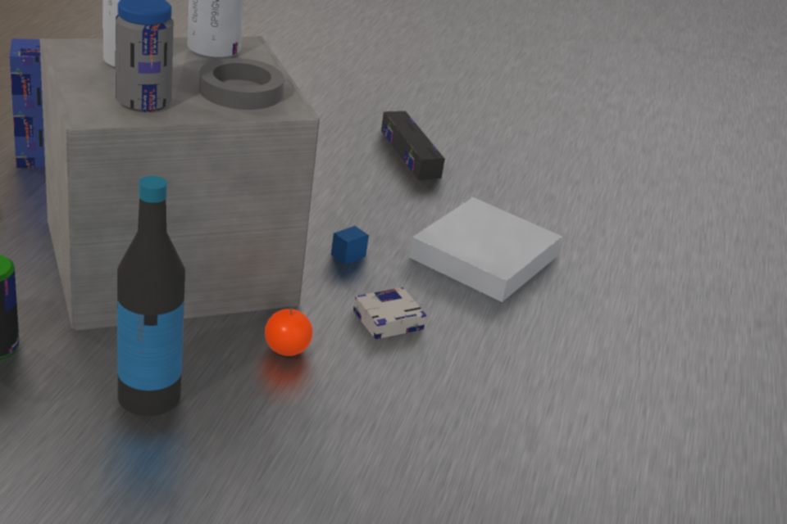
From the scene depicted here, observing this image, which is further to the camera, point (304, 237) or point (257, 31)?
point (257, 31)

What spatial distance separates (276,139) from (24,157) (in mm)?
586

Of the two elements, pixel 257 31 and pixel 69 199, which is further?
pixel 257 31

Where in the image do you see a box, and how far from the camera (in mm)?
(412,145), 1922 mm

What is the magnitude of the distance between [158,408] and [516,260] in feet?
2.002

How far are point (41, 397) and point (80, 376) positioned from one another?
0.193ft

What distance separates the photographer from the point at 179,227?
1.385m

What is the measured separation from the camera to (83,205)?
4.324 feet

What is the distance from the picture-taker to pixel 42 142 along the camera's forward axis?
173.4 centimetres

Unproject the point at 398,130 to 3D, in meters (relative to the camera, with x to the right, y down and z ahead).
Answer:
(0.010, -0.241, 1.966)

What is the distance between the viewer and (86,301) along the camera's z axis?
139.6cm

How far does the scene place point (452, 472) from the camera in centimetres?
128.3

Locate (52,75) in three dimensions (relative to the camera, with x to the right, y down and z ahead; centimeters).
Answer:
(-43.7, -23.9, 137.6)

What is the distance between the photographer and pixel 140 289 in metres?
1.196

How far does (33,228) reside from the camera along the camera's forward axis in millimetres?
1606

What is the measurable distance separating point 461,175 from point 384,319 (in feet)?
1.740

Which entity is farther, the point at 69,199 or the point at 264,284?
the point at 264,284

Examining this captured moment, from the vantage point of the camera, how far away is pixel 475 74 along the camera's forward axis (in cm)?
235.6
